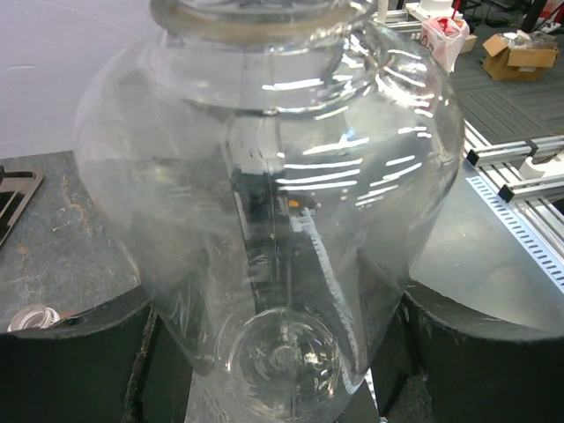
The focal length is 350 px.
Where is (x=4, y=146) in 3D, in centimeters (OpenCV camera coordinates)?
(-62.0, -14.5, 75.0)

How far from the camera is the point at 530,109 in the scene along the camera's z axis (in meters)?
2.204

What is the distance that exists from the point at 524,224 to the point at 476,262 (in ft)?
0.493

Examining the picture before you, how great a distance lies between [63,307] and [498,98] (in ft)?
8.719

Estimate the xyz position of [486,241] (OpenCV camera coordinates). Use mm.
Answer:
(351, 51, 605)

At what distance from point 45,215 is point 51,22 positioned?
34.7cm

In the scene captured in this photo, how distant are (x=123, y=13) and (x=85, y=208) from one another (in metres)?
0.365

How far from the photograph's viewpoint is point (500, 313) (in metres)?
0.515

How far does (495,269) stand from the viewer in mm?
567

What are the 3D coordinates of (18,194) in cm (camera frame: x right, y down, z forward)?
(-51.7, -3.6, 65.6)

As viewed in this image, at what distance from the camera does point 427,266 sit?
0.567 metres

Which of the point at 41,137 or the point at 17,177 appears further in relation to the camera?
the point at 41,137

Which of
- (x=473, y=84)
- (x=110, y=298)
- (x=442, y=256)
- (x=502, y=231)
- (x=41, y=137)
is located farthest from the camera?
(x=473, y=84)

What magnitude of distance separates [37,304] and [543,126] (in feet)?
8.437

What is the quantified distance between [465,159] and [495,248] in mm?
242

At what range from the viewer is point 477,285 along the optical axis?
545 millimetres

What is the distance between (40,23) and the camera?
0.610 m

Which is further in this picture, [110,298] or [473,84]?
[473,84]

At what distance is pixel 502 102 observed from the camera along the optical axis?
88.79 inches

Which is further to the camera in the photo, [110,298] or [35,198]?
[35,198]

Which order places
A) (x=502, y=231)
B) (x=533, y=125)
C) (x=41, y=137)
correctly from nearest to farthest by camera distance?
(x=502, y=231) < (x=41, y=137) < (x=533, y=125)

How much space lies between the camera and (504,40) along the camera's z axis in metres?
2.428

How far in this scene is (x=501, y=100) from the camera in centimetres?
228.3
